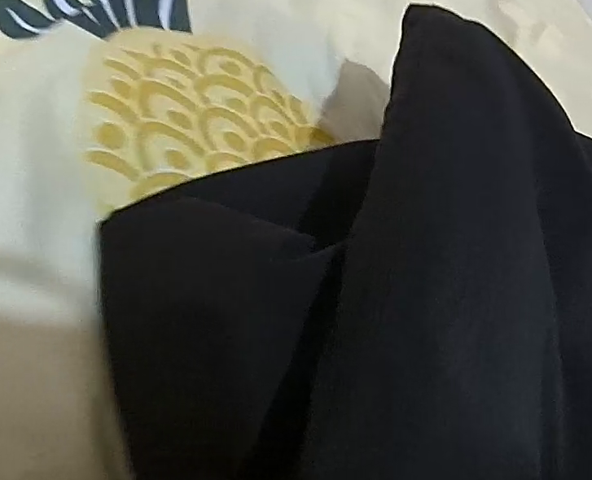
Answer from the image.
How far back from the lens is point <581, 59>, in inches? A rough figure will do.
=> 22 in.
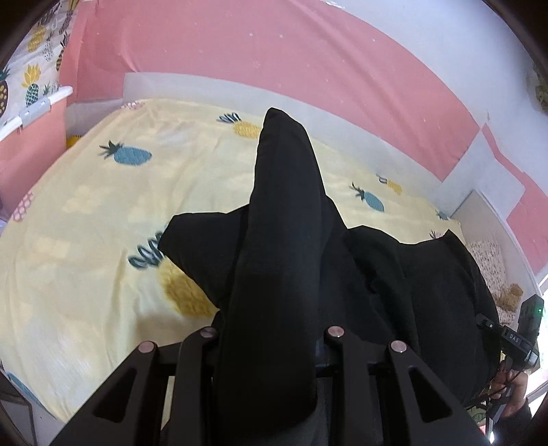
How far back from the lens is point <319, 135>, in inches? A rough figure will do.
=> 31 in.
